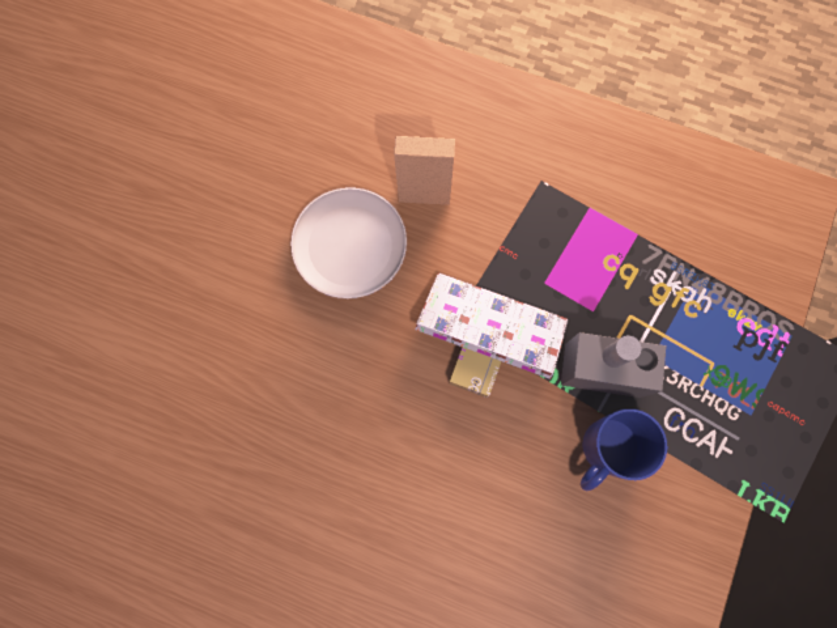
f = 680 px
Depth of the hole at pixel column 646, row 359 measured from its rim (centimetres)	1.4
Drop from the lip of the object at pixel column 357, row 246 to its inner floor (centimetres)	1.4
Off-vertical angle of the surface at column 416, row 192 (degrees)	0
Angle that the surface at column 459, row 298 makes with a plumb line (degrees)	67
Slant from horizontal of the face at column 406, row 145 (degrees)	0
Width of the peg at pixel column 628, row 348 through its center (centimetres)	2.5
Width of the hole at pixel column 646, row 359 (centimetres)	2.4
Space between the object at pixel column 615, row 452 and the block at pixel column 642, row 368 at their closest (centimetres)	2.5
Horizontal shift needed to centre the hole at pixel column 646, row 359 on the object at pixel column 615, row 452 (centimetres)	9.2
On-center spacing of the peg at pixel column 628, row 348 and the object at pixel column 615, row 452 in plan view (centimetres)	9.3
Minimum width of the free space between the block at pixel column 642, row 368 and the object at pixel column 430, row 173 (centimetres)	22.1
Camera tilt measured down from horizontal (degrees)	78
